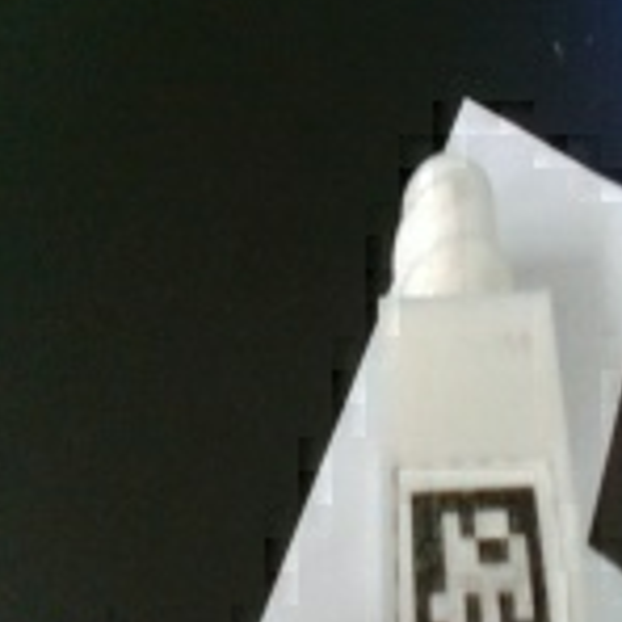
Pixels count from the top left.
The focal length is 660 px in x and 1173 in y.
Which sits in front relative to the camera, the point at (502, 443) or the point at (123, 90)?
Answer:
point at (502, 443)
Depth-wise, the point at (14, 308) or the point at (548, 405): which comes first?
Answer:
point at (548, 405)
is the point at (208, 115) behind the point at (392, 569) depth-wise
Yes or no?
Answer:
yes
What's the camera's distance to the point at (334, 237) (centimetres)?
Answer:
16.4
